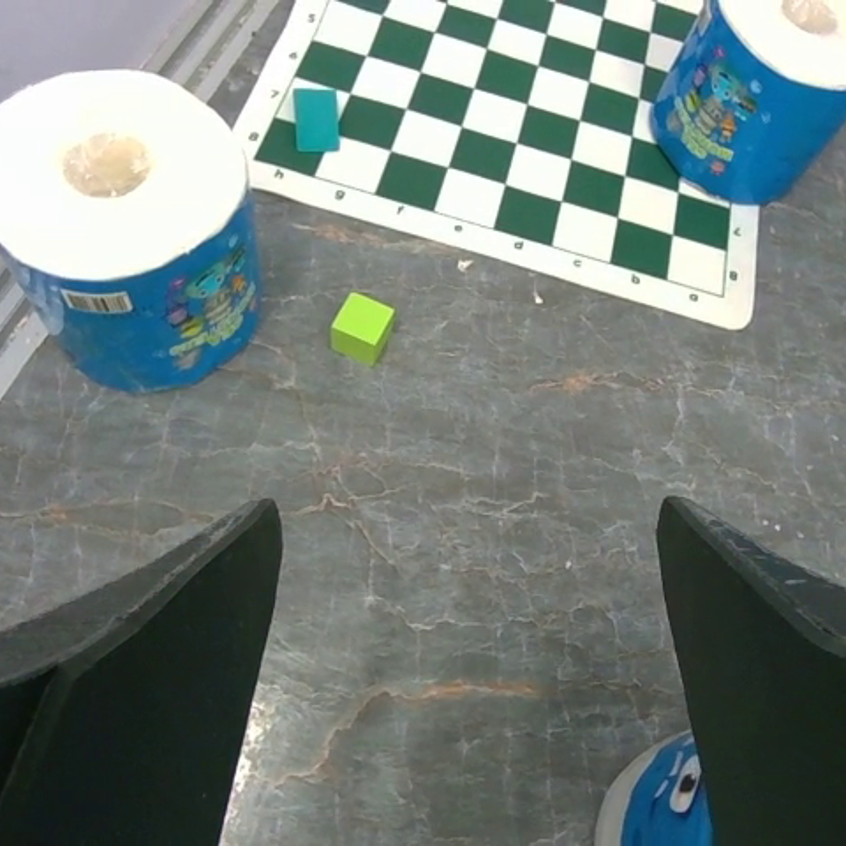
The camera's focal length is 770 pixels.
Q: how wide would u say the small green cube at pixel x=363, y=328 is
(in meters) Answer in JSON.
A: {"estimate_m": 0.029}
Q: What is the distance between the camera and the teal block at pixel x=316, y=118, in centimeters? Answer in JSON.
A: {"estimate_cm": 45.4}
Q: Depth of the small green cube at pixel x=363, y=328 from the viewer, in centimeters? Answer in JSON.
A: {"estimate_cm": 39.2}
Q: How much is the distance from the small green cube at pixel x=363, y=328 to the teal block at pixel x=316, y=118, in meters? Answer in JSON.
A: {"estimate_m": 0.152}
